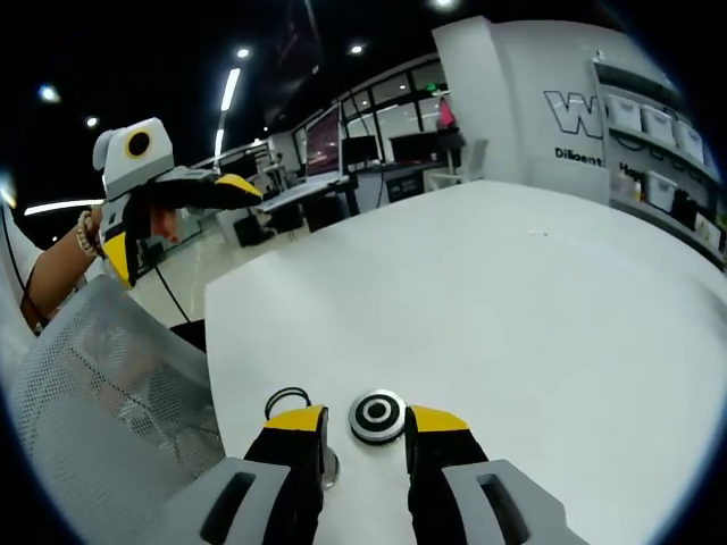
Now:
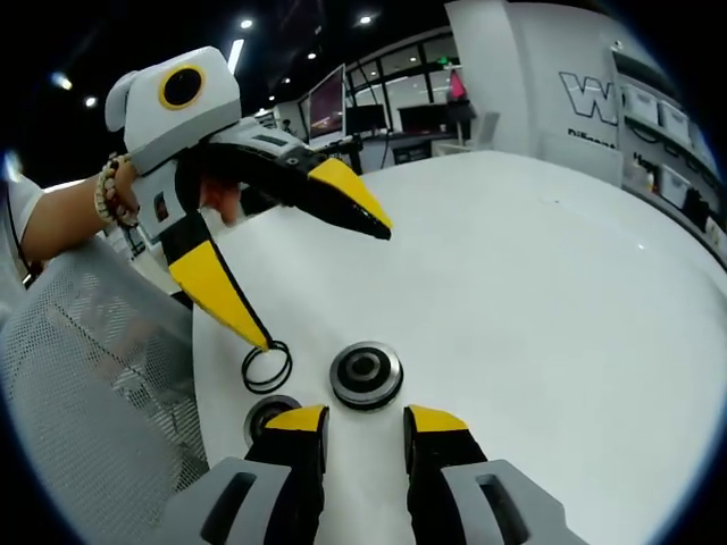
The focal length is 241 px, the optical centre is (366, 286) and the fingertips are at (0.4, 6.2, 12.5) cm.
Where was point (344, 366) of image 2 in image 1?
[361, 409]
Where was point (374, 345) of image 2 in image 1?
[385, 392]
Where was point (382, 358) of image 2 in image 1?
[392, 403]
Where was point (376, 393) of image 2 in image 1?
[388, 431]
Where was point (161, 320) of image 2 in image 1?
[165, 355]
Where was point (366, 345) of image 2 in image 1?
[378, 392]
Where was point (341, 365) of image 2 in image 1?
[358, 408]
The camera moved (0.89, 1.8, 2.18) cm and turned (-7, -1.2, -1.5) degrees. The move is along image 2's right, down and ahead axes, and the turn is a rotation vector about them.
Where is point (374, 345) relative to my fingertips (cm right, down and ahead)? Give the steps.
In image 1: (385, 392)
Lens distortion: too large to triangulate
Depth ≈ 14.1 cm
Right of the camera = (x − centre x) × depth / focal length = (374 − 366) × 14.1 / 241 = 0.5 cm
Down from the camera = (y − centre y) × depth / focal length = (345 − 286) × 14.1 / 241 = 3.5 cm
From the fingertips = (right, down, depth) − fingertips = (0.5, 3.5, 14.1) − (0.4, 6.2, 12.5) = (0.1, -2.7, 1.6) cm
Would closing now pinch that exact spot? no
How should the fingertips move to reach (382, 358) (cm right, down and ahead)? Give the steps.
In image 1: (392, 403)
Lens distortion: too large to triangulate
Depth ≈ 13.2 cm
Right of the camera = (x − centre x) × depth / focal length = (382 − 366) × 13.2 / 241 = 0.9 cm
Down from the camera = (y − centre y) × depth / focal length = (358 − 286) × 13.2 / 241 = 3.9 cm
From the fingertips = (right, down, depth) − fingertips = (0.9, 3.9, 13.2) − (0.4, 6.2, 12.5) = (0.5, -2.3, 0.7) cm
Would closing now pinch that exact spot? no
